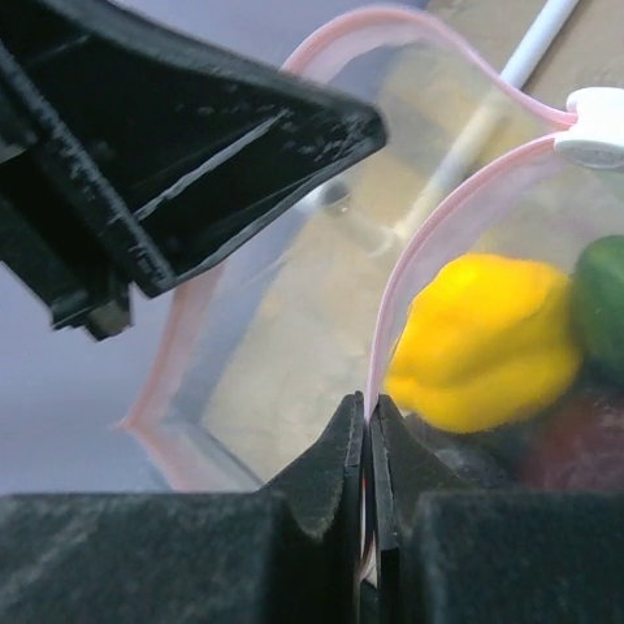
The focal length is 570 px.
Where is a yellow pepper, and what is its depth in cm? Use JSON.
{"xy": [485, 358], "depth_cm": 22.6}
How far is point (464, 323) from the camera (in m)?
0.23
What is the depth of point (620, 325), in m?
0.22
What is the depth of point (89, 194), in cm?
13.2
